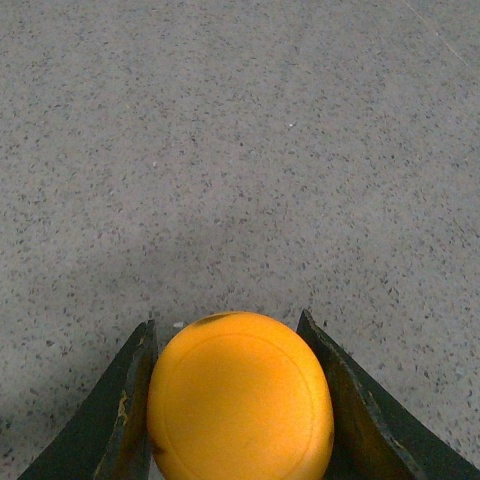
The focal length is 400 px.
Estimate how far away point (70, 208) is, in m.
0.22
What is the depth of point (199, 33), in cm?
29.4
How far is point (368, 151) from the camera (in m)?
0.24
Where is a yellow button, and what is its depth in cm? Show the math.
Position in the image: (240, 410)
Opposite edges: (149, 396), (329, 396)
Apparent size = 329 - 149 = 180 px
Real size ≈ 3.5 cm
Depth = focal length × real size / apparent size = 400 × 3.5 / 180 = 7.8 cm
